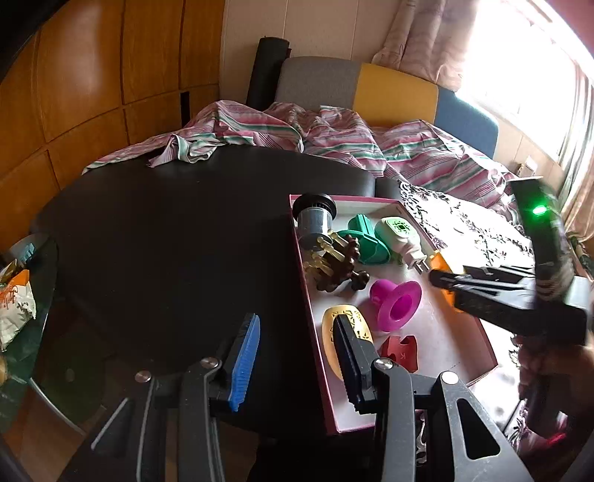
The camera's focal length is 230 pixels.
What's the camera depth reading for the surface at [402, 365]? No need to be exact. It's about 170 mm away.
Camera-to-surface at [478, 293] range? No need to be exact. The depth is 122 mm.
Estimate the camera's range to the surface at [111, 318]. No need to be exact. It's about 189 mm away.
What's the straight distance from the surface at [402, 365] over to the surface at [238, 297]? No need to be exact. Somewhere around 175 mm.
